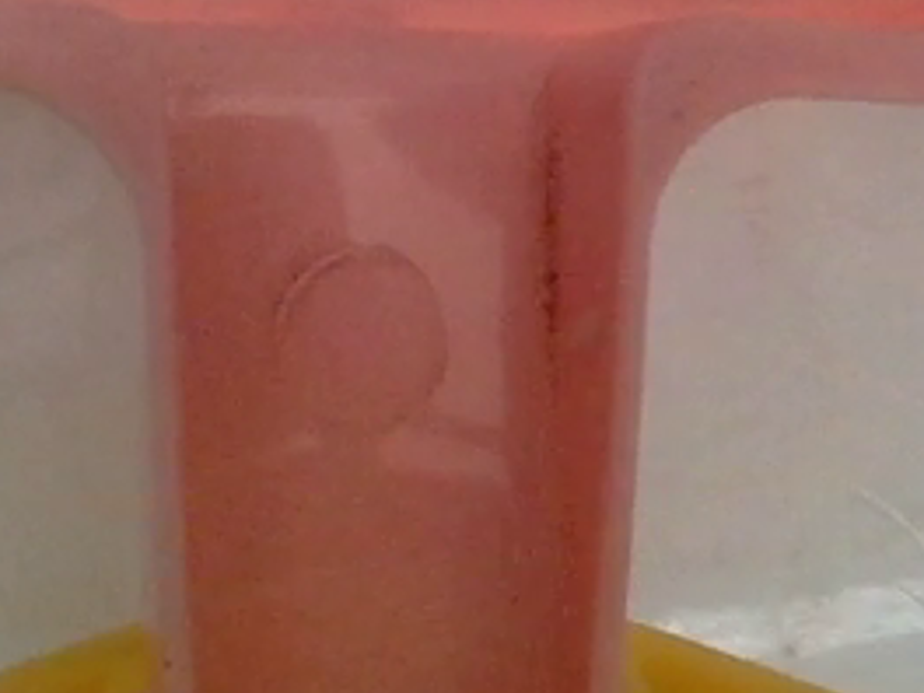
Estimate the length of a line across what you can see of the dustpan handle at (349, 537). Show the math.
Real span ≈ 2.4 cm
Opposite edges: (162, 535), (624, 542)
Apparent span = √((624 - 162)² + (542 - 535)²) = 462 px
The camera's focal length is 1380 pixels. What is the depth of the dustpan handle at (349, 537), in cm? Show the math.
Distance = focal length · real span / apparent span = 1380 · 2.4 / 462 = 7.2 cm
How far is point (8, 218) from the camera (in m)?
0.107
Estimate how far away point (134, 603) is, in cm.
10.9
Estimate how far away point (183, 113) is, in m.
0.071
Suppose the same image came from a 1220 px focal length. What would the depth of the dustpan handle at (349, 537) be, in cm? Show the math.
Distance = focal length · real span / apparent span = 1220 · 2.4 / 462 = 6.3 cm
